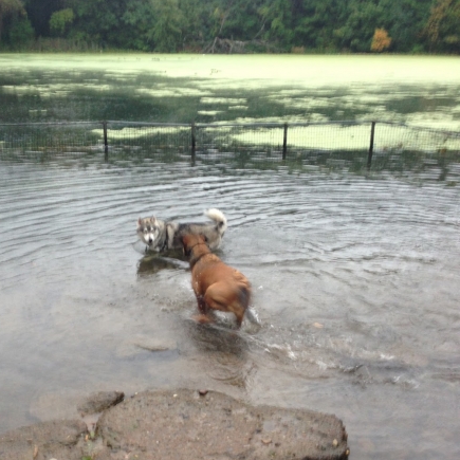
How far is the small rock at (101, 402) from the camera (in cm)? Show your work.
Edges: (80, 414), (123, 392)
Physical span ~ 39.3 cm
Span in pixels = sqrt((123 - 80)**2 + (414 - 392)**2) = 48 px
Focal length ~ 590 px
Depth = focal length * physical span / span in pixels = 590 * 39.3 / 48 = 483.1 cm
